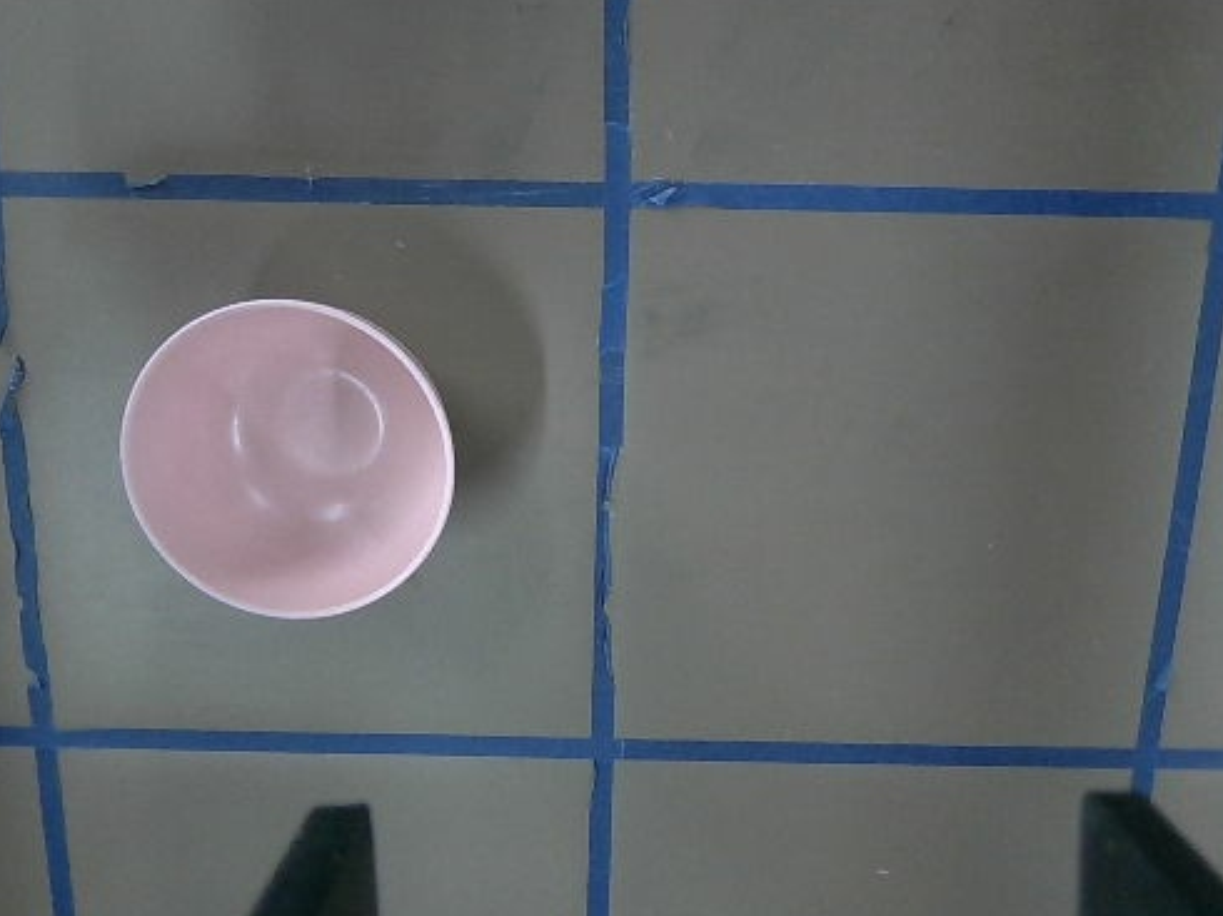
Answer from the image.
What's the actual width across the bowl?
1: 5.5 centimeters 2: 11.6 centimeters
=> 2: 11.6 centimeters
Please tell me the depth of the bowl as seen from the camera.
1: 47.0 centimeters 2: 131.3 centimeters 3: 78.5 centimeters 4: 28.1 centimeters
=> 1: 47.0 centimeters
